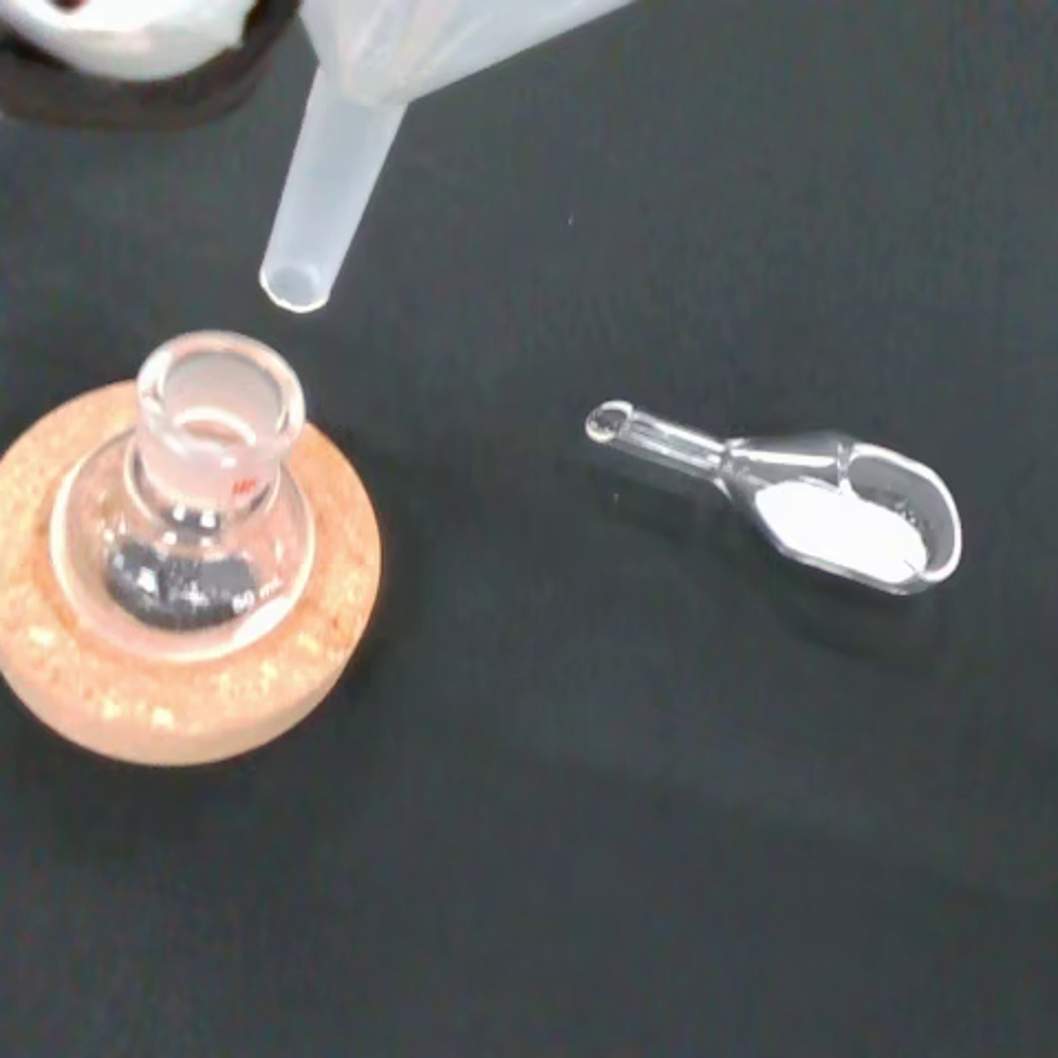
- How far should the jaws open to grab the small round-bottom flask located at 181,523? Tell me briefly.
- The estimated width of the small round-bottom flask located at 181,523 is 0.047 metres.
